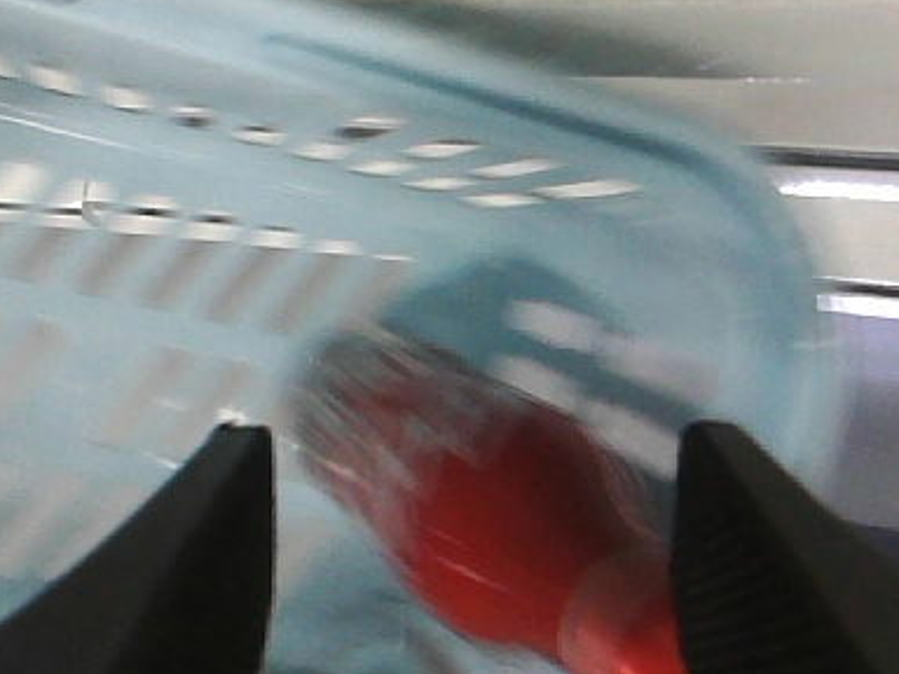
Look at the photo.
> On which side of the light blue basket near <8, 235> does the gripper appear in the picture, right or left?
Right.
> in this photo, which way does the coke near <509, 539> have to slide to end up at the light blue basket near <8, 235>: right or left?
Left.
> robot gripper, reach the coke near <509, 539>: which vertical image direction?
Down.
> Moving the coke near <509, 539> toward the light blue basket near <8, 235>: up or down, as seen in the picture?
Up.
